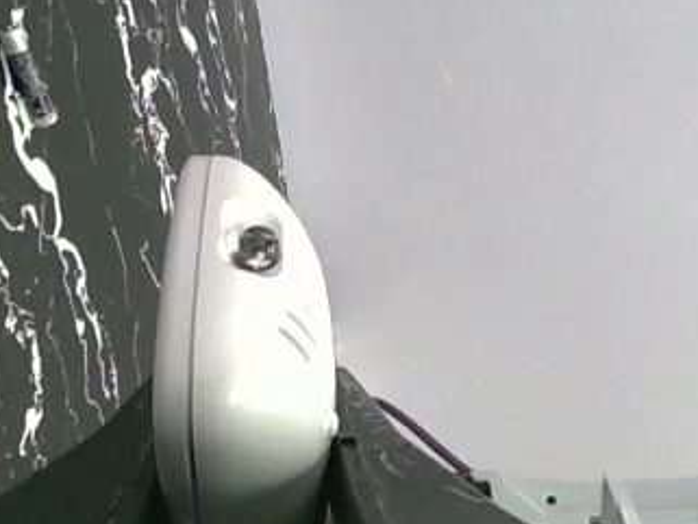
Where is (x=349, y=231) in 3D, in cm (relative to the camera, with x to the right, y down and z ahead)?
(-0.2, -2.9, 81.4)

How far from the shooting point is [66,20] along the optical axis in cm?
39.2

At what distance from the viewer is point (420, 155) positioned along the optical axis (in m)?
0.785

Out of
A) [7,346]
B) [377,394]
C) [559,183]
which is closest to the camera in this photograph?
[7,346]

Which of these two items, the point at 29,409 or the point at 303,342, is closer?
the point at 303,342

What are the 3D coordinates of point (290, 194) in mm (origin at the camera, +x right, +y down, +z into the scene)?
(-56, -62, 791)

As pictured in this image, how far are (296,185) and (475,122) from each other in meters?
0.173

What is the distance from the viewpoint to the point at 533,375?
2.682 feet

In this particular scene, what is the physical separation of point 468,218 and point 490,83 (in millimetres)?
121

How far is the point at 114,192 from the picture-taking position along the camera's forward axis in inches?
16.60

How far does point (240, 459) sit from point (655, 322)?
29.82 inches

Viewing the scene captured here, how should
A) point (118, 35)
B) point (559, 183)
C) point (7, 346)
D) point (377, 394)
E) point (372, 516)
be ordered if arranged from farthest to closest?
1. point (377, 394)
2. point (559, 183)
3. point (118, 35)
4. point (7, 346)
5. point (372, 516)

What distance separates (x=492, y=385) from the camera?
0.828 metres

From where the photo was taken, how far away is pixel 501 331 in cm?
81.4

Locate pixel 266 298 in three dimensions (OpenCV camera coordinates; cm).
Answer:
(-0.9, 0.4, 9.3)

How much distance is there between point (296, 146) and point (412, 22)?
0.150 m

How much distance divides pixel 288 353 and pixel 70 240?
309 mm

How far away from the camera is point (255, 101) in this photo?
0.682 metres

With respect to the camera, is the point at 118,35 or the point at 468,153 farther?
the point at 468,153

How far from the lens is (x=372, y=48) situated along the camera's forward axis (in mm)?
769

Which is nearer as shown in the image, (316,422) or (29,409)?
(316,422)

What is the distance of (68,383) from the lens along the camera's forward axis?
0.360 metres

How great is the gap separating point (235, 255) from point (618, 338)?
2.456 feet
